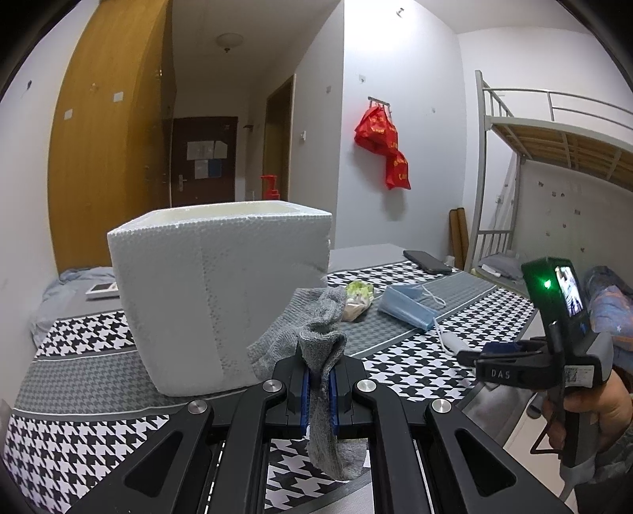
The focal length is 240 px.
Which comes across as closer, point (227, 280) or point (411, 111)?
point (227, 280)

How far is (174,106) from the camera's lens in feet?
8.430

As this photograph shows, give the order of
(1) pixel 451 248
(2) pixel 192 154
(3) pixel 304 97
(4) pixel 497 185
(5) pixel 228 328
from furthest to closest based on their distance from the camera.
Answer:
(2) pixel 192 154 → (1) pixel 451 248 → (4) pixel 497 185 → (3) pixel 304 97 → (5) pixel 228 328

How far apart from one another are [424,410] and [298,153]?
2.101 metres

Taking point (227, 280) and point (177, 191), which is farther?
point (177, 191)

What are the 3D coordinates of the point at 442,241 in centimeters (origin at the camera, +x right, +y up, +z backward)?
(124.3, 33.9, -221.1)

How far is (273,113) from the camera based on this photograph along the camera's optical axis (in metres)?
2.379

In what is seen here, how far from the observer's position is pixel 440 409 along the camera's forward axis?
61 millimetres

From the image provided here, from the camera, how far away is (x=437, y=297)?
421 mm

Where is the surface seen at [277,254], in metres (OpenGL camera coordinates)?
(-0.030, 0.016, -0.181)

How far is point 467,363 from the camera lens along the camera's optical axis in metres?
0.221

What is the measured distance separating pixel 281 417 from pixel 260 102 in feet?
11.618

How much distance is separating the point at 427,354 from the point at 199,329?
25.6 cm

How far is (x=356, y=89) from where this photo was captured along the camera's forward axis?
4.136 feet

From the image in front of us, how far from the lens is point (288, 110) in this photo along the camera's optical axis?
1969 mm

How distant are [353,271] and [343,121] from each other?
1.246 metres

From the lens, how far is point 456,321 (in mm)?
345

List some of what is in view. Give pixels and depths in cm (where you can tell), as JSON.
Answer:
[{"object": "white foam box", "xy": [221, 292], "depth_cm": 17.1}, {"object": "grey sock", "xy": [316, 336], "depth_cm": 9.2}, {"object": "metal bunk bed", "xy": [554, 157]}]
